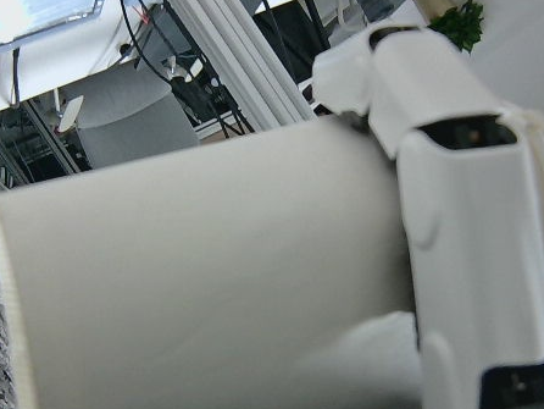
Query: Which is farther away in this picture, point (104, 202) or point (45, 4)? Tell me briefly.
Result: Between point (104, 202) and point (45, 4), the greater distance from the camera belongs to point (45, 4).
Query: how far away is point (453, 333) from the camera in this shot
No need to be exact. Tell me briefly.
Result: Measured from the camera, point (453, 333) is 11 centimeters away.
Query: Find the distance between point (464, 110) and the camera. No need to be exact. Tell me briefly.
Result: From the lens, point (464, 110) is about 11 centimeters away.
